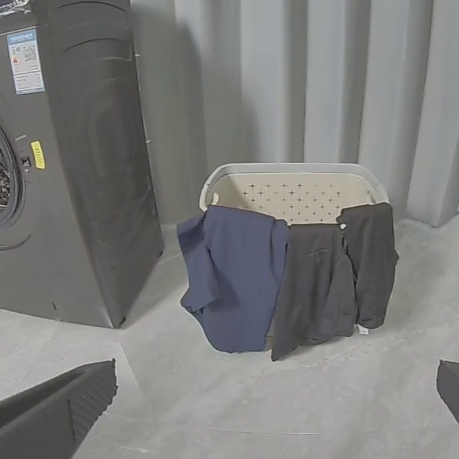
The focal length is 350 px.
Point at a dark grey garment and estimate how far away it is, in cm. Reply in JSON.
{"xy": [317, 289], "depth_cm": 68.0}
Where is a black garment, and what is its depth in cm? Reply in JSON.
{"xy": [367, 225], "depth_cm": 63.5}
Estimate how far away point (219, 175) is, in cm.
86.1
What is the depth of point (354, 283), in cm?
67.0
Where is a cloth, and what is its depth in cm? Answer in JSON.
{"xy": [233, 250], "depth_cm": 65.5}
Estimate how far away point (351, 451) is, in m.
0.546
